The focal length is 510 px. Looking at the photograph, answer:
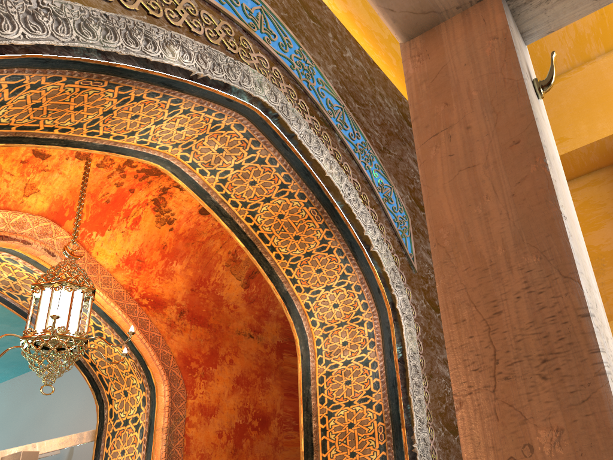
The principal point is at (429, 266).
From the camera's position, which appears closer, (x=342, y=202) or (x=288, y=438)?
(x=342, y=202)

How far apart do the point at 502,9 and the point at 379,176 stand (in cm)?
450

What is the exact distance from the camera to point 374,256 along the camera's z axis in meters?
4.86

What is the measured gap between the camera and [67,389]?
7889mm

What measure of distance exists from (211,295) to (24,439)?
4.13 m

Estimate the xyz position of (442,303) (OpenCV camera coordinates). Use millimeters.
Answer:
(24, 68, 928)

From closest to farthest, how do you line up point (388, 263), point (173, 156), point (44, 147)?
point (44, 147), point (173, 156), point (388, 263)

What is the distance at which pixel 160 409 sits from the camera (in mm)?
5904

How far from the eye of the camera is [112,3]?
9.61ft

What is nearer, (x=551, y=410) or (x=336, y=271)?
(x=551, y=410)

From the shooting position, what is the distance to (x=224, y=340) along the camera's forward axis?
23.2 feet

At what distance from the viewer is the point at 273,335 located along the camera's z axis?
26.2ft

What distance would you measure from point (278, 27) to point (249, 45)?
24.7 inches

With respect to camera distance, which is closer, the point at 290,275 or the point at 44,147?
the point at 44,147

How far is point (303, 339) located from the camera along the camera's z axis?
520 cm

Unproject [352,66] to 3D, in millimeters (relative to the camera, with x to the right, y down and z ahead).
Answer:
(-912, -2282, 5811)

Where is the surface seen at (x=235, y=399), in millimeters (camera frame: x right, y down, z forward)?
(-2611, 1814, 6948)

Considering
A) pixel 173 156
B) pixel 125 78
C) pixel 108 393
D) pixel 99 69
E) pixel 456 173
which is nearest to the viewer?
pixel 456 173

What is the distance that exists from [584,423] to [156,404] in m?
6.37

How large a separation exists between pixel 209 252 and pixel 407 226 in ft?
9.63

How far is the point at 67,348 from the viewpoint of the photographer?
415 centimetres

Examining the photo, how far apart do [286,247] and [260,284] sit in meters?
3.10

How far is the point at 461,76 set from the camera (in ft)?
3.53
